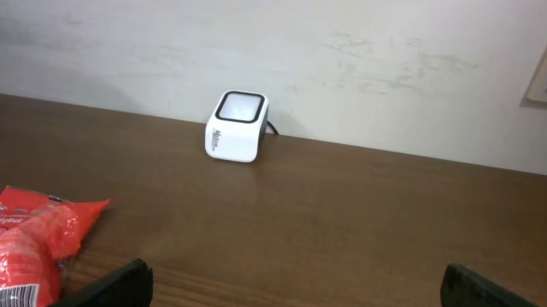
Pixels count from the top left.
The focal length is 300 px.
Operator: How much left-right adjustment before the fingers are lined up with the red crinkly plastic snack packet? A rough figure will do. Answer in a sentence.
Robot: Seen from the wrist camera, the red crinkly plastic snack packet is offset from the fingertips by 24 cm left.
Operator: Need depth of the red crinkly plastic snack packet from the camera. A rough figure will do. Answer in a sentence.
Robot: The camera sees the red crinkly plastic snack packet at a depth of 28 cm.
